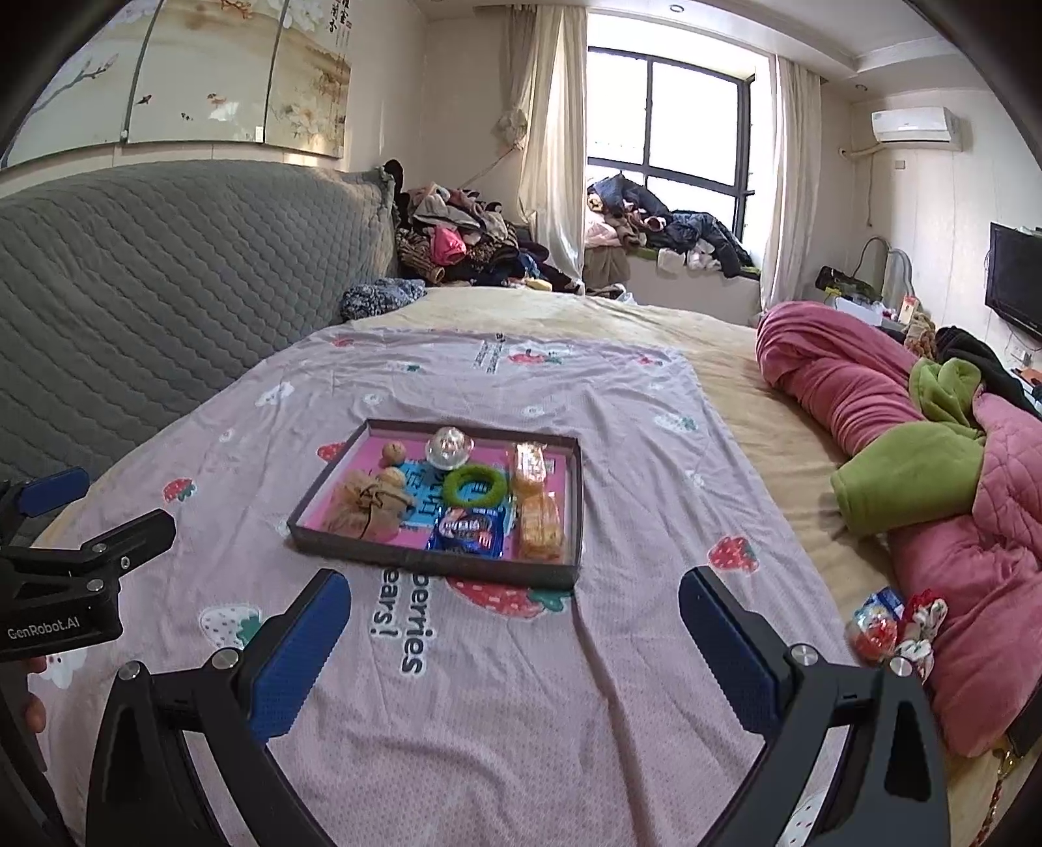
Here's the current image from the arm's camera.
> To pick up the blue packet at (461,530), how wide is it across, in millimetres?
Just about 70 millimetres.
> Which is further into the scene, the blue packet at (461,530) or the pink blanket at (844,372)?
Farther: the pink blanket
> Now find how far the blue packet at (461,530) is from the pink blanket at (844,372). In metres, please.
Looks like 0.768 metres.
